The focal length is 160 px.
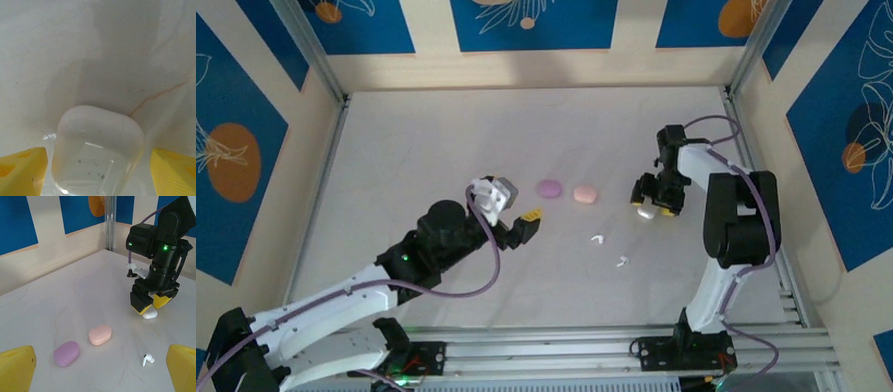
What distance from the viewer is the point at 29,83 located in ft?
0.291

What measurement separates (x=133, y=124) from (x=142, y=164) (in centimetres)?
4.5

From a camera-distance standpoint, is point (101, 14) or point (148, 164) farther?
point (148, 164)

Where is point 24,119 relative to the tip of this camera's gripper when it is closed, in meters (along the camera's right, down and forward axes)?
(-0.047, -0.020, 0.006)

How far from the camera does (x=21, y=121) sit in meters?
0.101

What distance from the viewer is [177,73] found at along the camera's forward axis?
0.251ft

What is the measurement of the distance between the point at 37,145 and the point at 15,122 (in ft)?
0.071

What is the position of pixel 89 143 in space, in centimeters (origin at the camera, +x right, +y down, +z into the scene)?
(-0.3, 2.0, 6.8)

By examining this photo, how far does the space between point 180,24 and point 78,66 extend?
4.9 cm

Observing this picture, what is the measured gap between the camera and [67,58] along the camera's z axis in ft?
0.263

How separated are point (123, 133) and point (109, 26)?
4.7 cm

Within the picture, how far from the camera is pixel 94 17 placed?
2.80 inches

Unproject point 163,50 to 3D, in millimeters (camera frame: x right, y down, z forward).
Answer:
(30, -22, 73)

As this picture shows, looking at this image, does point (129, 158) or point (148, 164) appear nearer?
point (129, 158)

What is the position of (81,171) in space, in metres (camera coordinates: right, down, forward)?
(-0.008, 0.035, 0.076)

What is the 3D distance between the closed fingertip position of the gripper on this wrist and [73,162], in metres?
0.023

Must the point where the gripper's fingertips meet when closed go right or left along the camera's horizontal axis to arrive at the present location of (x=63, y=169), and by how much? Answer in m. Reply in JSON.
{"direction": "left", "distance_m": 0.018}

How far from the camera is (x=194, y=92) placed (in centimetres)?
7.9

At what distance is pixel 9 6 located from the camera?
0.241 feet

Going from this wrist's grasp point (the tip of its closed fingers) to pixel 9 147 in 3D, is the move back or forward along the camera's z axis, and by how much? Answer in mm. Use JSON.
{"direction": "forward", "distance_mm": 18}

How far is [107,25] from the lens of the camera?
0.072 meters

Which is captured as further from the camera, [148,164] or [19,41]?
[148,164]

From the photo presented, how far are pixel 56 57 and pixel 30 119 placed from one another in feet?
0.145

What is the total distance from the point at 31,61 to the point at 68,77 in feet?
0.070

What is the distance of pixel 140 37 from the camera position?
0.072m
